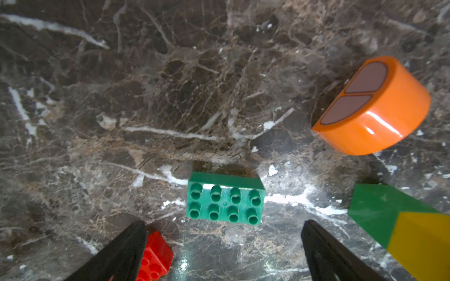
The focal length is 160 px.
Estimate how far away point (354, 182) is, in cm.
14.4
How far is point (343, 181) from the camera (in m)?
0.144
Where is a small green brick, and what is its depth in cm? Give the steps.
Position in the image: (224, 198)
Edges: (187, 194), (263, 202)
Span in the image = √((263 - 187)² + (202 - 194)²) = 76 px
Real span ≈ 6.1 cm
Depth = focal length × real span / span in the image = 160 × 6.1 / 76 = 12.8 cm
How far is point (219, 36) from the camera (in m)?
0.119
